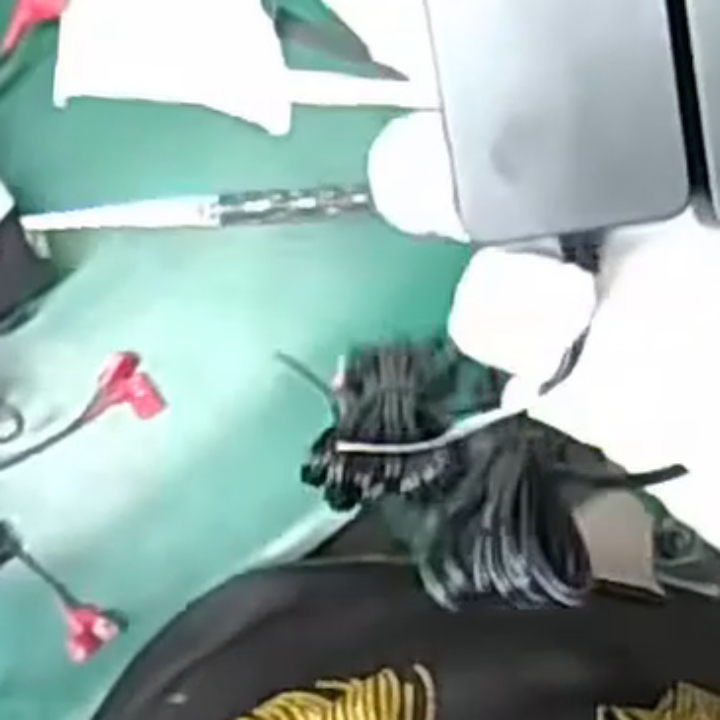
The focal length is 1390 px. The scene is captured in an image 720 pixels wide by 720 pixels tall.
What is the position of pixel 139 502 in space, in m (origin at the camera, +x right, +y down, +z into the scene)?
(-0.085, 0.055, 0.542)

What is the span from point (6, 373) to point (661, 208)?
36.7 cm

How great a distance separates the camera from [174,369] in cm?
54.0

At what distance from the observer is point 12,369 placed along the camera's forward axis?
0.543 metres

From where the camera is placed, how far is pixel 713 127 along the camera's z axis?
221 mm

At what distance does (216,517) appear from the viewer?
535 millimetres

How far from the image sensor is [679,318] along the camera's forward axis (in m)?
0.259

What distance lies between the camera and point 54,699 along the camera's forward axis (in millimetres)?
538

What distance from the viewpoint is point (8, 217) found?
49.5cm

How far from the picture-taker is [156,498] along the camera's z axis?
0.542m

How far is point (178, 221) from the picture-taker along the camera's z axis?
531mm

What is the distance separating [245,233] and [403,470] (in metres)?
0.237

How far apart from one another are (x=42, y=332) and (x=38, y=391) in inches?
0.91

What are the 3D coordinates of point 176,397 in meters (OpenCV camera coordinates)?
(-0.071, 0.014, 0.540)

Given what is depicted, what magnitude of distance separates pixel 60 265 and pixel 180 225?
0.049m

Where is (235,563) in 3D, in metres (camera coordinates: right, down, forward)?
(-0.047, 0.077, 0.533)

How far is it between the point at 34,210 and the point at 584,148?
359mm

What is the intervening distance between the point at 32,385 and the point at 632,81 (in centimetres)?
36.8
